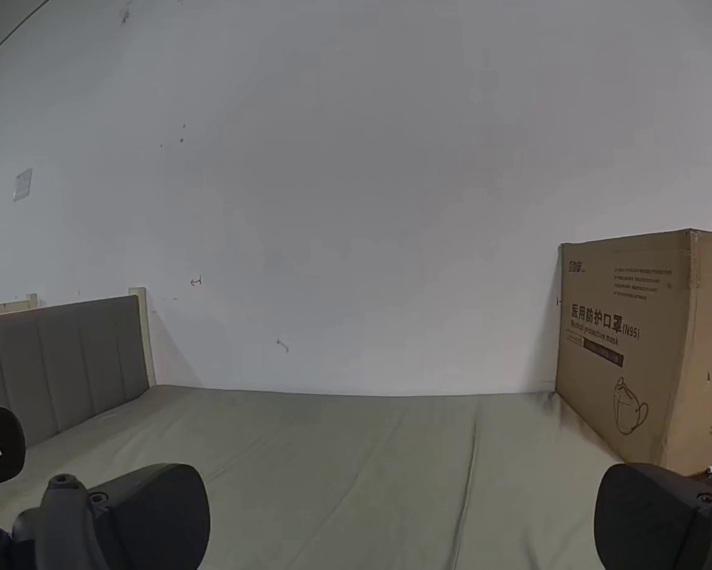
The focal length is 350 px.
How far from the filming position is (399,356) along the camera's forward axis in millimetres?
1094

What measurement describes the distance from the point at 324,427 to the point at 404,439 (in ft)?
0.721

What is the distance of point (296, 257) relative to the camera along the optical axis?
113.5cm

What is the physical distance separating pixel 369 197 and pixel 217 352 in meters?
0.763

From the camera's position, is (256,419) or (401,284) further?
(401,284)

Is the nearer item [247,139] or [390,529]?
[390,529]

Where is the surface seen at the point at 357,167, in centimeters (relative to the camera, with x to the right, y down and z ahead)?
(0.0, -38.1, 108.7)

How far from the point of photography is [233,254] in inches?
46.13

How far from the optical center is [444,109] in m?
1.028

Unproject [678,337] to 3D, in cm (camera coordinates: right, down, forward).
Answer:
(56.3, 8.5, 42.6)

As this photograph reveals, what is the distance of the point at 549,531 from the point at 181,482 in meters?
0.572

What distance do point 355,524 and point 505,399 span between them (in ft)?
2.271

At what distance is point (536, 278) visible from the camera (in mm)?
1013

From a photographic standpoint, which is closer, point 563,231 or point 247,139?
point 563,231

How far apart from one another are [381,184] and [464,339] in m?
0.563

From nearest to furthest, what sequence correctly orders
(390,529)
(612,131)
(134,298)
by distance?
(390,529) → (612,131) → (134,298)

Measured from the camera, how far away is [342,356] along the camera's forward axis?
3.687 feet

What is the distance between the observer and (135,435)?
774mm

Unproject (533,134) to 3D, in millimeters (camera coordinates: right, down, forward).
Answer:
(569, -510, 979)

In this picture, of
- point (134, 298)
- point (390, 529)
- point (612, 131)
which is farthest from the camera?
point (134, 298)

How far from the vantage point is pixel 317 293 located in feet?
3.703

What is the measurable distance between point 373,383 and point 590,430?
0.681 metres

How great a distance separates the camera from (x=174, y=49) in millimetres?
1186
